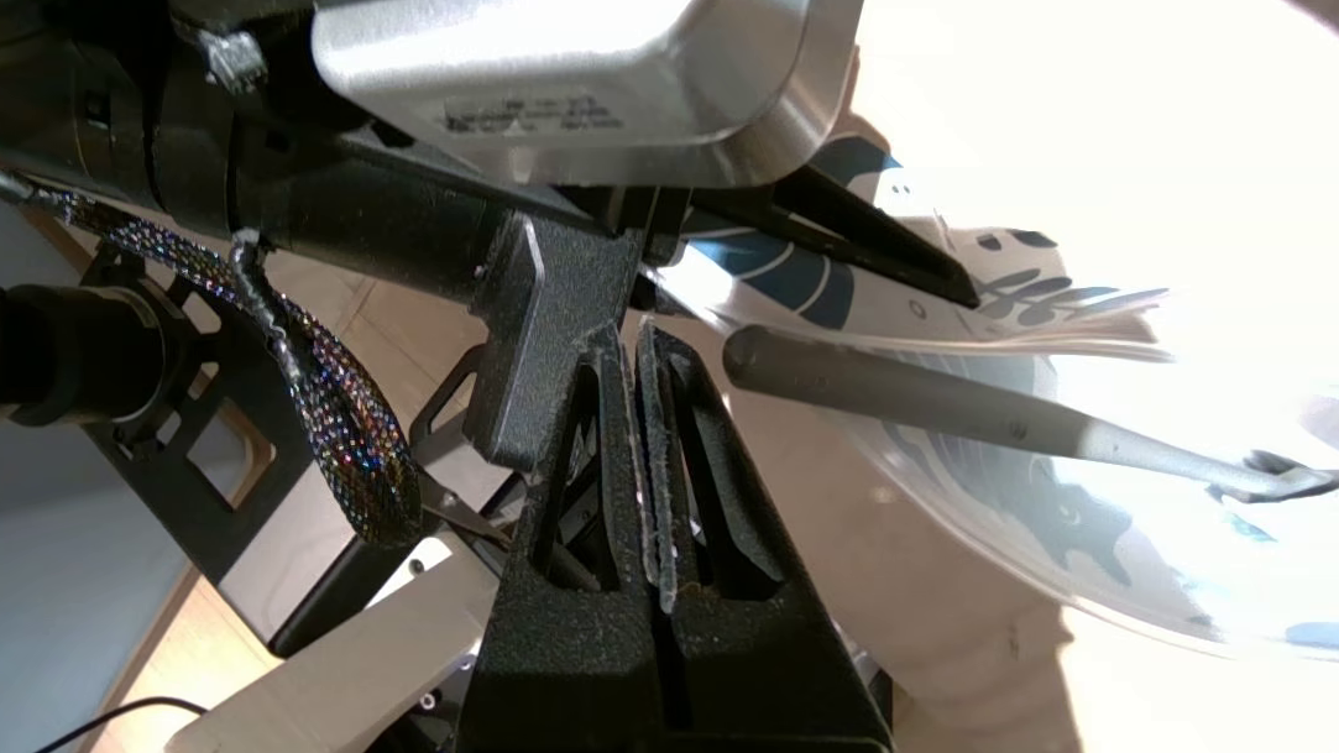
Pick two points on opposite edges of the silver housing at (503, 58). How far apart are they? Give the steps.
Physical size ≈ 5.0 cm
Edges: (315, 58), (851, 58)
Size in the image = 851 - 315 = 536 px
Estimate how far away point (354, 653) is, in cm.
35.2
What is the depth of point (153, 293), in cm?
52.2
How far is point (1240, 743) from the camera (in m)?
0.22
